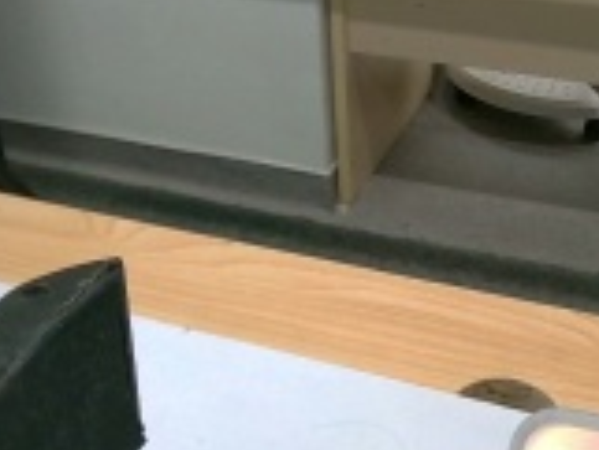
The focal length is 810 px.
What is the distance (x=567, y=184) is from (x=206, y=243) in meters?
1.356

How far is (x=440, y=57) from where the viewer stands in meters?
1.406

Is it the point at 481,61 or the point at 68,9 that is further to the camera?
the point at 68,9

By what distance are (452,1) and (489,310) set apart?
1035 millimetres

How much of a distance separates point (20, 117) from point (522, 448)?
6.039 ft

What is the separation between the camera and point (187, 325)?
41.8cm

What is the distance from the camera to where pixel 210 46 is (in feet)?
5.134

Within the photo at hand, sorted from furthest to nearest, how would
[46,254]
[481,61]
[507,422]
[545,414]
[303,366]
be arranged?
[481,61]
[46,254]
[303,366]
[507,422]
[545,414]

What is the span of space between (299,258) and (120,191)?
4.454ft

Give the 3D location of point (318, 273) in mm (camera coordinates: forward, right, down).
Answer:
(445, 12, 27)

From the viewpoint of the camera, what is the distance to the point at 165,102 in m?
1.683

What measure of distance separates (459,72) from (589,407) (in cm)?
163.6

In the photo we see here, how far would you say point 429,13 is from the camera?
136.8 centimetres

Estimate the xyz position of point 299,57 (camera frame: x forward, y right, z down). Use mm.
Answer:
(1496, 5, -305)

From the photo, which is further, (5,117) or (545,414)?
(5,117)

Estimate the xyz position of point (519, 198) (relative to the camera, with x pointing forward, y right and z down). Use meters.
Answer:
(1.635, 0.457, -0.054)

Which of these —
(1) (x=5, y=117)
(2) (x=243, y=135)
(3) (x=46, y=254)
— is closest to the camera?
(3) (x=46, y=254)

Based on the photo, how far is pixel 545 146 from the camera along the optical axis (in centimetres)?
181.5

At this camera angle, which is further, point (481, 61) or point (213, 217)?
point (213, 217)

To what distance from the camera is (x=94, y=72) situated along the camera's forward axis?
172.2cm

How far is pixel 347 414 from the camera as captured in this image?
1.082 ft

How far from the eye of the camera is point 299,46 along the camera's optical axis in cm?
148.3

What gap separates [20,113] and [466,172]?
3.248 feet
